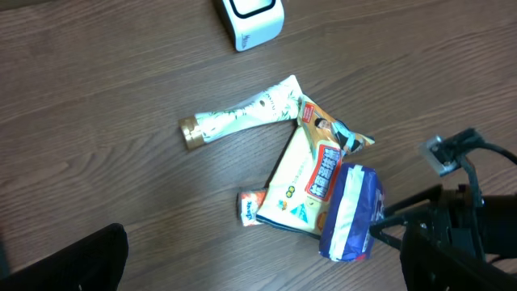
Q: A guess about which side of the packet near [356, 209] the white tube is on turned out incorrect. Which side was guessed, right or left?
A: right
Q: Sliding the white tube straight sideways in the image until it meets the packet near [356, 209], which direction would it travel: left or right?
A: right
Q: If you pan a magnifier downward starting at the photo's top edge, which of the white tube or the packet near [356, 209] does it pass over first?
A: the white tube
